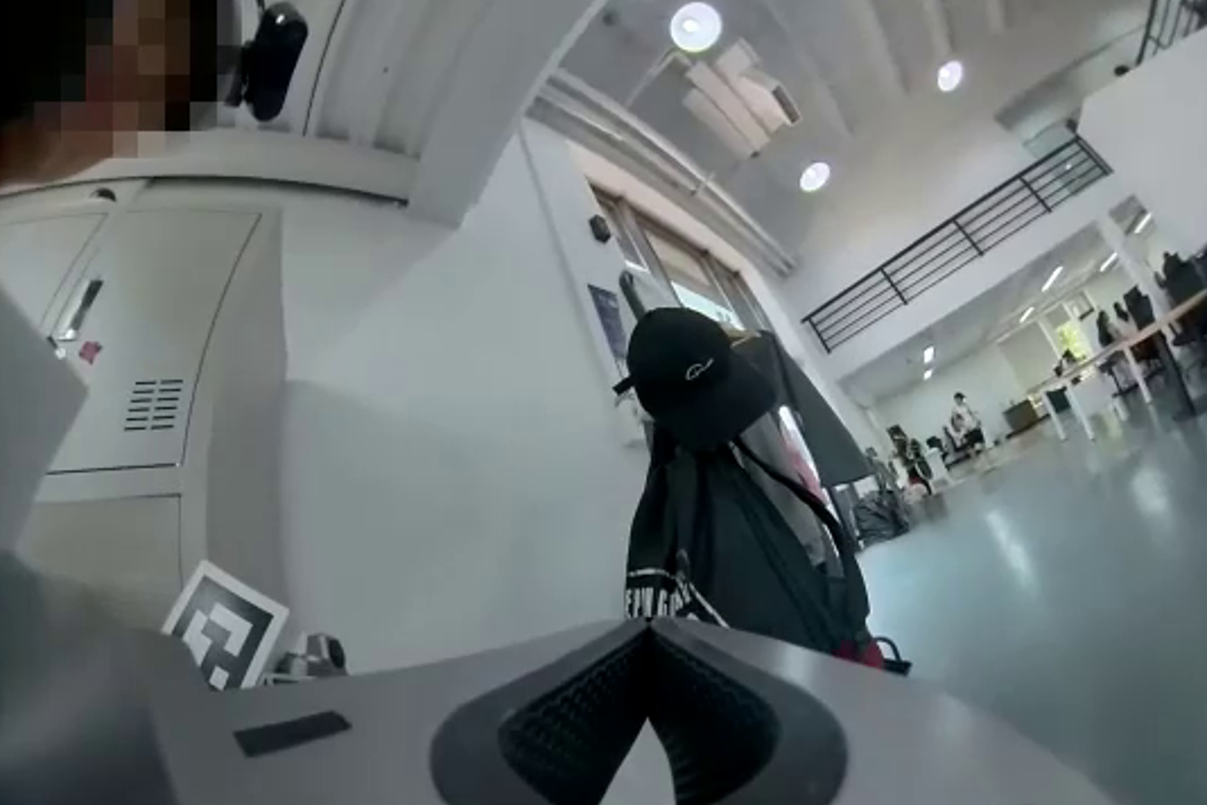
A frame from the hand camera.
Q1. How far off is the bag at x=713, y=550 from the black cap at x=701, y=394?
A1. Around 22.0 centimetres.

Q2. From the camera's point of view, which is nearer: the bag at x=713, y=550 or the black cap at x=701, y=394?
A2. Closer: the bag

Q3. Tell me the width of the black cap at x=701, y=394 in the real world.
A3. I'd estimate 22.0 centimetres.

